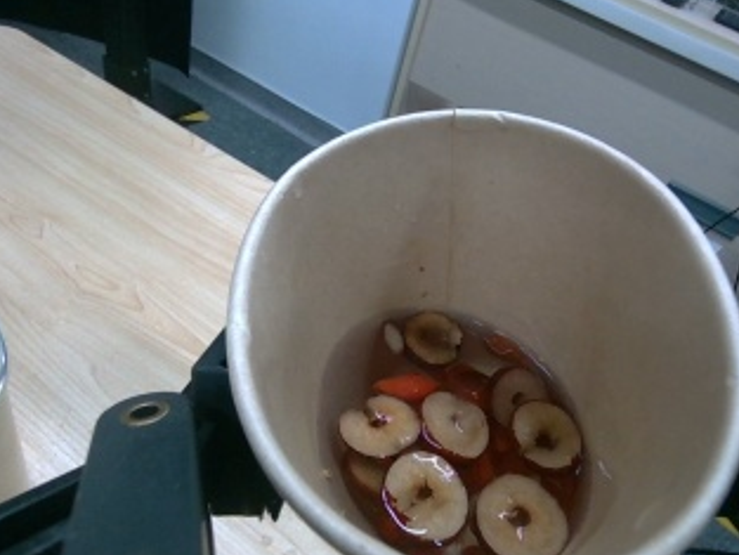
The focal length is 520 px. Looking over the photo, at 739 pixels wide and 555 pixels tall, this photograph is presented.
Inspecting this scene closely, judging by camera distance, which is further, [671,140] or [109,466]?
[671,140]

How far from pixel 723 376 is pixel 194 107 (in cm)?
182.8

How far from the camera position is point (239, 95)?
182.3cm

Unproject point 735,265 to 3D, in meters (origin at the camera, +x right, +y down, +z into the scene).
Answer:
(0.935, -0.030, 1.229)

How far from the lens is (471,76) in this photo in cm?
138.3

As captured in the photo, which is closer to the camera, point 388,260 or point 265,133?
point 388,260

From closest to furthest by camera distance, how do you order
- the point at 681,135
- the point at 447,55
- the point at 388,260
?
the point at 388,260 → the point at 681,135 → the point at 447,55

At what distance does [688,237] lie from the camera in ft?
0.248

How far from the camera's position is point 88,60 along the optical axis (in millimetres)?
1668

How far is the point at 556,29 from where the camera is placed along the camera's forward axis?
1200 millimetres

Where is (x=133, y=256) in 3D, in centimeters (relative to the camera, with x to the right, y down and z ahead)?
(-17.3, -1.6, 39.4)

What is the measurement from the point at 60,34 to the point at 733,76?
1.919m

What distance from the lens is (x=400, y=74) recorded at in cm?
149.0

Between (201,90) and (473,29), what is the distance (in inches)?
37.99

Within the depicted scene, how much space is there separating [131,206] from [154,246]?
0.170 ft

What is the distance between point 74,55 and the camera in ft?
5.475

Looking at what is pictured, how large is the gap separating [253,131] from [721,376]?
175.2 centimetres

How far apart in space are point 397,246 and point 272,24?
1.723 meters

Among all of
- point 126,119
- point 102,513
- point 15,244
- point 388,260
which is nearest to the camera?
point 102,513

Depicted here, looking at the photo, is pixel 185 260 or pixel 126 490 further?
pixel 185 260

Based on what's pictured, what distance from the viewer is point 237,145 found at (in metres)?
1.617

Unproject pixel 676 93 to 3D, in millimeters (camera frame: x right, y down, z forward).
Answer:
(705, -424, 1116)

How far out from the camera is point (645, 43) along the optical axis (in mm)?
1106
